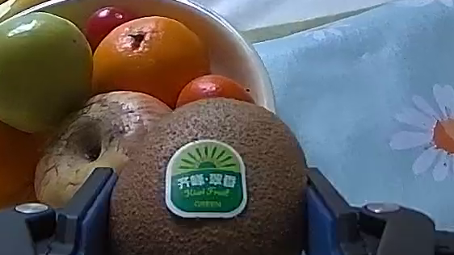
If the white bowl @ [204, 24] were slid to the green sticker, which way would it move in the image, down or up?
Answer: down
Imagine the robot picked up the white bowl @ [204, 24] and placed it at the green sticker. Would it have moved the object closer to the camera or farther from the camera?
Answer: closer
